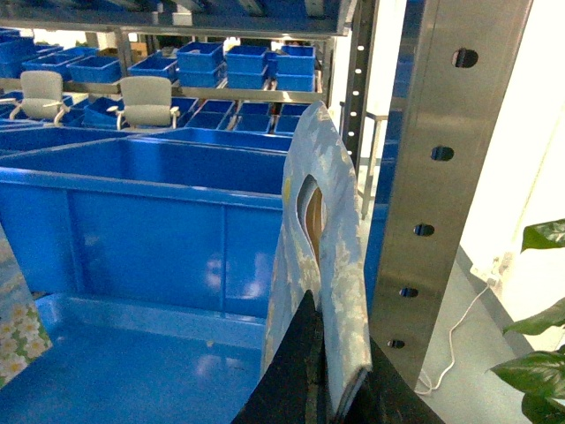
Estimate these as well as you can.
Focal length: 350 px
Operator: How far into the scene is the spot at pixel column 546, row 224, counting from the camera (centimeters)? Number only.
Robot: 83.6
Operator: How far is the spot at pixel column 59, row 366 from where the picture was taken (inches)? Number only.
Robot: 14.8
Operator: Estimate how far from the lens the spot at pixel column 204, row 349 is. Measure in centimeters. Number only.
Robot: 41.8
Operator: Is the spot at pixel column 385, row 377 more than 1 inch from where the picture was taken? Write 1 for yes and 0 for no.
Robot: 1
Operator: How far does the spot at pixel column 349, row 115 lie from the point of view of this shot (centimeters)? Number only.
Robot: 82.1
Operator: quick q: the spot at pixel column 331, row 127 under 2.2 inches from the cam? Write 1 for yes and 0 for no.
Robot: 0
